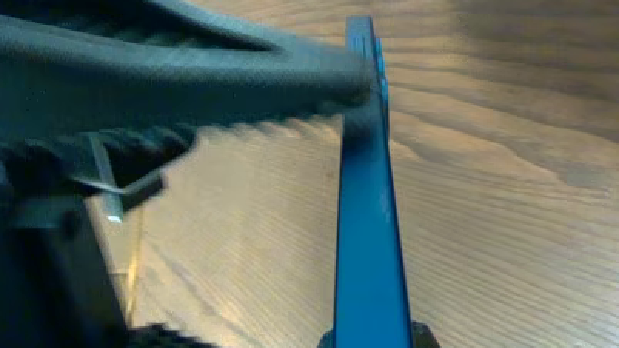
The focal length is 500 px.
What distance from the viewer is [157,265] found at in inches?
27.94

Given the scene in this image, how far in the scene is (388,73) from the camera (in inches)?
12.00

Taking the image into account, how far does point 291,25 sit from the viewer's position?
16.34 inches

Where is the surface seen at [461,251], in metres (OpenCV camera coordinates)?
(0.078, 0.040, 0.246)

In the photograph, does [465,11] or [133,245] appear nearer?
[465,11]

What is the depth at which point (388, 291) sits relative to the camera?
8.3 centimetres

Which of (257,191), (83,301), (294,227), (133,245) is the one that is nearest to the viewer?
(83,301)

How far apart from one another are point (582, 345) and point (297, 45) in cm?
17.6

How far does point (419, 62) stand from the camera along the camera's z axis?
28.2 cm

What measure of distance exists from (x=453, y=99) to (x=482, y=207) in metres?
0.060

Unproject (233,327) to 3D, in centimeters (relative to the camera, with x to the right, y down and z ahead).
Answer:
(-7.1, 14.6, 48.1)

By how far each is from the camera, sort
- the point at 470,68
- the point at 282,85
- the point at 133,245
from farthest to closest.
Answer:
the point at 133,245 → the point at 470,68 → the point at 282,85

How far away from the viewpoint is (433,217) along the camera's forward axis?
264 millimetres

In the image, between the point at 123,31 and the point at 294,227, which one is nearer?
the point at 123,31

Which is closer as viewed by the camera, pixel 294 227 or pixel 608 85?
pixel 608 85

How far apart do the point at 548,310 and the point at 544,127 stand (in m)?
0.079

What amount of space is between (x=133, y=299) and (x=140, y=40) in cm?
79.0

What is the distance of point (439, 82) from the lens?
0.267m

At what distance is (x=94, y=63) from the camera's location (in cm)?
6.6

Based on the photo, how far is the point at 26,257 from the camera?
0.412 feet

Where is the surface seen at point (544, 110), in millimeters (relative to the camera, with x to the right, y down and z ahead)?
(104, -28, 210)

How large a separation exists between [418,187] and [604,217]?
4.25 inches

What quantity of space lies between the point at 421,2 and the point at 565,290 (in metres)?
0.176
